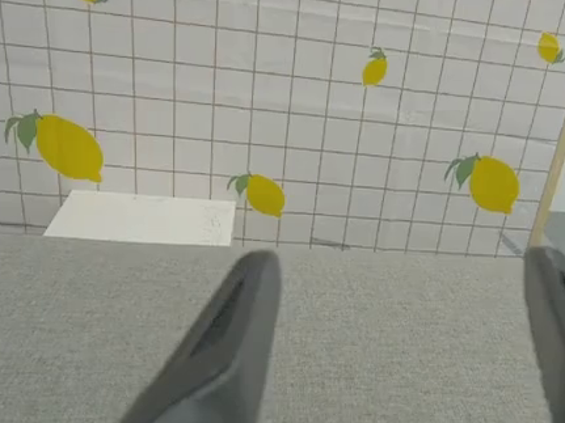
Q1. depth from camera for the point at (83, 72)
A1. approx. 84.9 cm

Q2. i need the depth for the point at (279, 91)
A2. approx. 86.2 cm

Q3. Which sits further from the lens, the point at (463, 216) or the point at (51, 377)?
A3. the point at (463, 216)

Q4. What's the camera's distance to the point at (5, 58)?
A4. approx. 84.0 cm

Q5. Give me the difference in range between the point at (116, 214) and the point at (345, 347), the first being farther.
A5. approx. 56.1 cm

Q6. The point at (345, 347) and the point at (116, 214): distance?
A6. approx. 61.7 cm

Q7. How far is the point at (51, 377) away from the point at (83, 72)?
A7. approx. 62.4 cm

